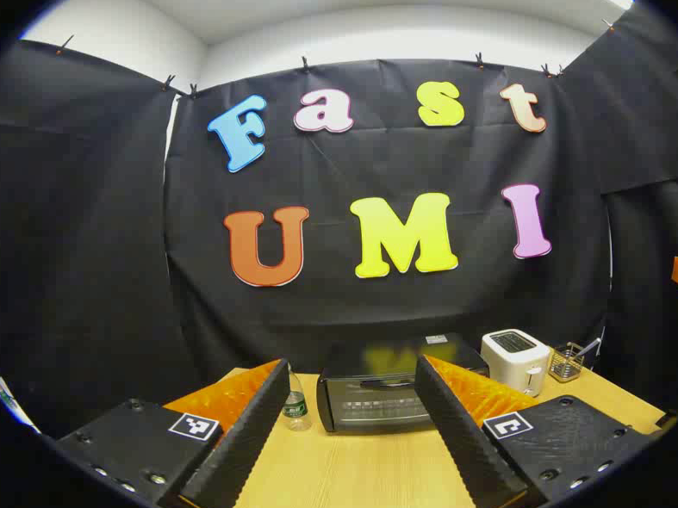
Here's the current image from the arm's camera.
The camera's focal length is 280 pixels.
point [516, 120] depth estimate ... 76.7 centimetres
distance from camera to point [450, 413] ... 8.6 centimetres
shallower of point [237, 66] and point [154, 274] ... Point [154, 274]
distance camera to point [576, 316] ... 70.1 centimetres
